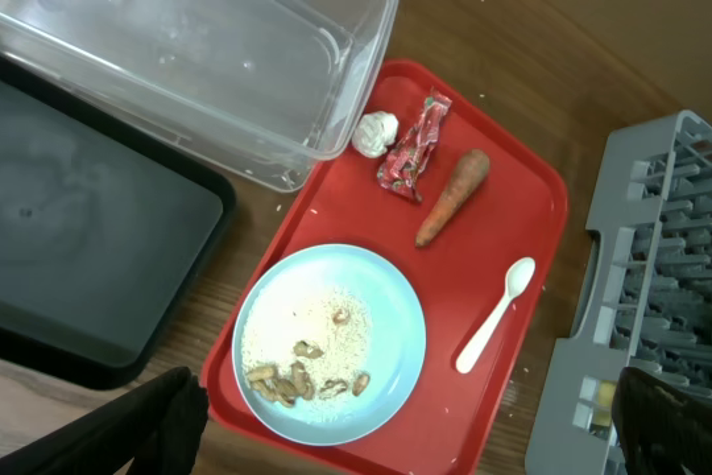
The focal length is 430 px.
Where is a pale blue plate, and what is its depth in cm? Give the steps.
Pixel: (331, 264)
Edges: (328, 244), (328, 445)
Size in the image = 445 - 244 = 201 px
Actual size: about 18.4 cm
Depth = focal length * actual size / size in the image = 430 * 18.4 / 201 = 39.4 cm
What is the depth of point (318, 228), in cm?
42.2
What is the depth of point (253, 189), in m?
0.40
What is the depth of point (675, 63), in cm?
62.8
